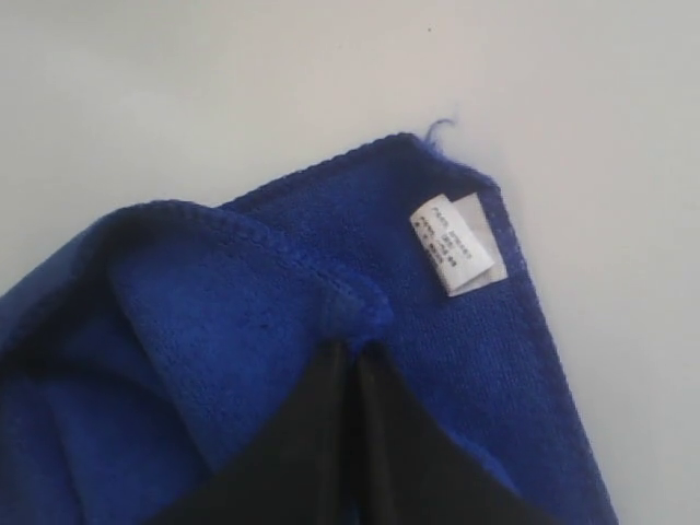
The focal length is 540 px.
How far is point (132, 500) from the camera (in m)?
0.159
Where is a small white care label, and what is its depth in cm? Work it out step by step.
Pixel: (461, 257)
Edge pixels: (421, 207), (472, 279)
Size in the image = sqrt((472 - 421)**2 + (279 - 207)**2) = 88 px
Actual size ~ 2.5 cm
Distance = focal length * actual size / size in the image = 540 * 2.5 / 88 = 15.3 cm
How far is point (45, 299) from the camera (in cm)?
17.3
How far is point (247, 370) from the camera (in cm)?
14.7
